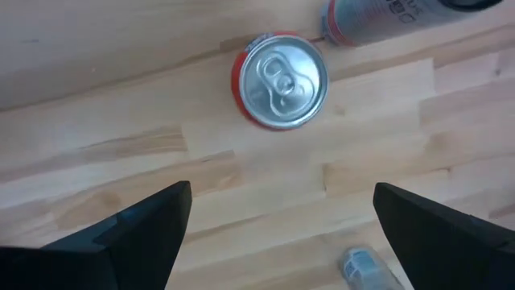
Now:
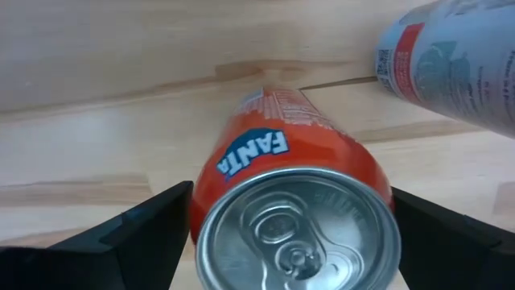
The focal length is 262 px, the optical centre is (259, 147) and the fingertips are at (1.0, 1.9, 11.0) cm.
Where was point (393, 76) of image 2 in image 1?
[329, 28]
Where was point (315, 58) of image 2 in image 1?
[282, 29]
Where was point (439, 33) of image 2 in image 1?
out of view
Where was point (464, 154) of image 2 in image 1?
[392, 82]
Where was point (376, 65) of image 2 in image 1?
[321, 27]
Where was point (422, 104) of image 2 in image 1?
[347, 40]
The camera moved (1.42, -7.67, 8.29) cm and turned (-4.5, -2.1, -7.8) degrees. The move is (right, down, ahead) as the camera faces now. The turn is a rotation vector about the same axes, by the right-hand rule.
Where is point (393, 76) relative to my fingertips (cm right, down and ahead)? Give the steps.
Match in image 1: (329, 28)
Lens distortion: small
With the camera's turn undone = (329, 28) rotated by (4.5, 2.1, 7.8) degrees = (360, 13)
Parallax in y = 13 − 76 = -63 px
Pixels from centre = 13 − 147 = -134 px
Depth = (focal length × move down − pixels from centre × move ahead) / parallax = (262 × (-7.67) − (-134) × 8.29) / (-63) = (-2009.54 − (-1110.86)) / (-63) = -898.68 / (-63) = 14.3 cm
Right of the camera = (x − centre x) × depth / focal length = (393 − 259) × 14.3 / 262 = 7.3 cm
Down from the camera = (y − centre y) × depth / focal length = (76 − 147) × 14.3 / 262 = -3.9 cm
Offset = (right, down, depth) − fingertips = (7.3, -3.9, 14.3) − (1.0, 1.9, 11.0) = (6.3, -5.8, 3.3) cm
Between the fingers? no
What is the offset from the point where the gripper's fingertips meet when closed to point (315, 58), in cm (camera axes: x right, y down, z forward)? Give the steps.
Match in image 1: (282, 29)
Lens distortion: small
With the camera's turn undone = (282, 29) rotated by (4.5, 2.1, 7.8) degrees = (311, 8)
Parallax in y = 8 − 58 = -50 px
Pixels from centre = 8 − 147 = -139 px
Depth = (focal length × move down − pixels from centre × move ahead) / parallax = (262 × (-7.67) − (-139) × 8.29) / (-50) = (-2009.54 − (-1152.31)) / (-50) = -857.23 / (-50) = 17.1 cm
Right of the camera = (x − centre x) × depth / focal length = (315 − 259) × 17.1 / 262 = 3.7 cm
Down from the camera = (y − centre y) × depth / focal length = (58 − 147) × 17.1 / 262 = -5.8 cm
Offset = (right, down, depth) − fingertips = (3.7, -5.8, 17.1) − (1.0, 1.9, 11.0) = (2.7, -7.7, 6.1) cm
Between the fingers? no
